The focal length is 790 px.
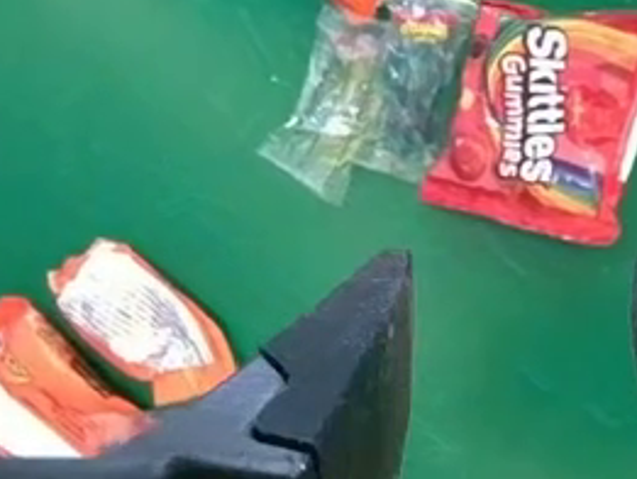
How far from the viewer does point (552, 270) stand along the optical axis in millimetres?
292

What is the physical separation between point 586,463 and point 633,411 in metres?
0.025

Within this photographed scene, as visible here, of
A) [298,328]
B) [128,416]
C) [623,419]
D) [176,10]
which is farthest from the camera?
[176,10]

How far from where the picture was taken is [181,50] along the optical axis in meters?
0.354

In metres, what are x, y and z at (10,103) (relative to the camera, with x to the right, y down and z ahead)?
(-0.133, -0.061, 0.378)

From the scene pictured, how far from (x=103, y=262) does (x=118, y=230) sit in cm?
2.0

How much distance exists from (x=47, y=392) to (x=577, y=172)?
0.217m

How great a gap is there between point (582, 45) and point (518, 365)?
0.123 m

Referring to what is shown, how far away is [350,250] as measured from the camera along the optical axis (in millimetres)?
319

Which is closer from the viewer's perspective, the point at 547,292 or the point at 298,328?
the point at 298,328

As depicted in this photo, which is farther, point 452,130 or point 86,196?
point 86,196

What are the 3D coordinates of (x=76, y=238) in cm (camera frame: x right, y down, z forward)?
(-9.8, -0.2, 35.9)

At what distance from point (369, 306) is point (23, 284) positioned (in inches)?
11.96

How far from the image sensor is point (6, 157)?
1.231 feet

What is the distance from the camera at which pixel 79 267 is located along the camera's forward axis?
34.0cm

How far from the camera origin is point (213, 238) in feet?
1.110

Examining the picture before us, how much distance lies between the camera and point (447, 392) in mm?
300

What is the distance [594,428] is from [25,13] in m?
0.305

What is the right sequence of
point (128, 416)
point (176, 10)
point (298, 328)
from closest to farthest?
point (298, 328) → point (128, 416) → point (176, 10)

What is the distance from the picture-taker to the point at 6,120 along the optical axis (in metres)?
0.378

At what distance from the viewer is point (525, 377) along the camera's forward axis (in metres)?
0.291

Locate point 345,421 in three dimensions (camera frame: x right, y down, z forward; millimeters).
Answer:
(3, 15, 70)
